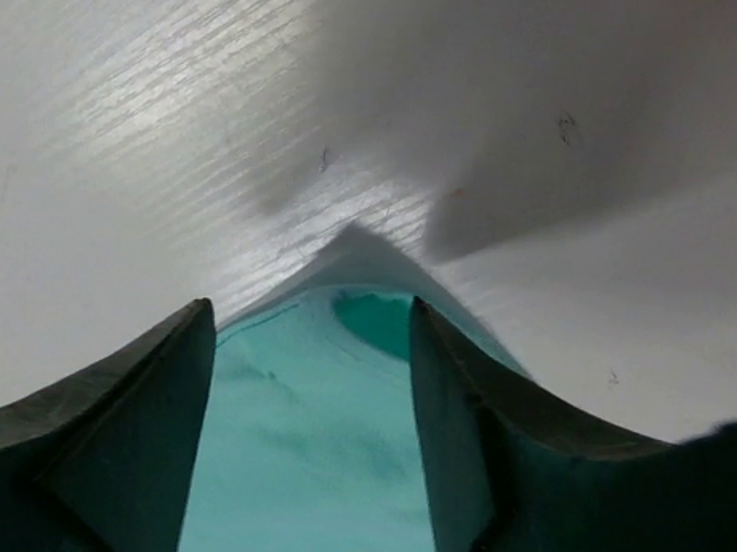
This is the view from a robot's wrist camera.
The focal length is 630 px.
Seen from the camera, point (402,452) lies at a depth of 20 cm.
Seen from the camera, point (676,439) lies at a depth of 18 cm.
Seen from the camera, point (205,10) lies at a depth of 13 cm.
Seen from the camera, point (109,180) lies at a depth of 16 cm.
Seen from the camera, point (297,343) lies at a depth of 18 cm.
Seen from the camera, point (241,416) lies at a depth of 20 cm.
